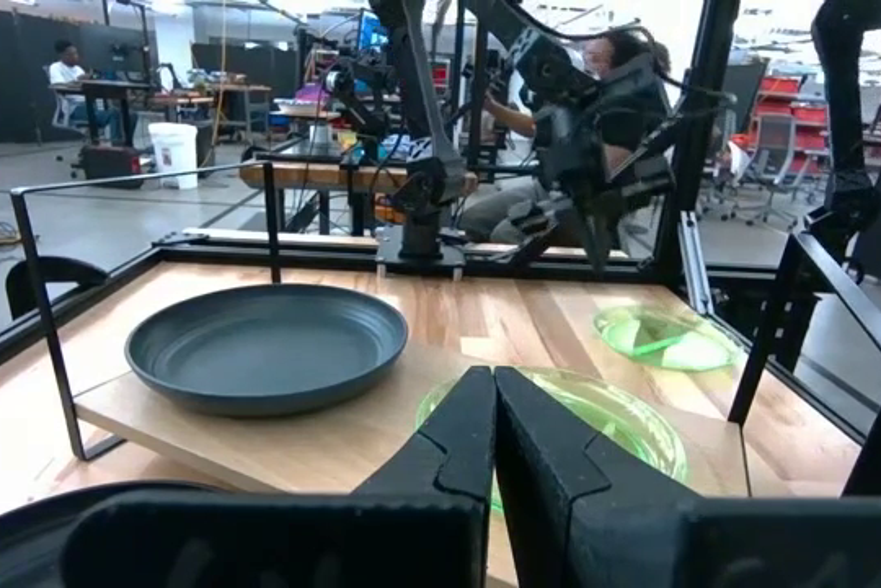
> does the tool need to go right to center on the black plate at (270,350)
Nope
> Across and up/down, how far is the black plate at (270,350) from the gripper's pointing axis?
Left 155 millimeters, down 128 millimeters.
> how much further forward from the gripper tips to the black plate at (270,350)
Approx. 288 millimeters.
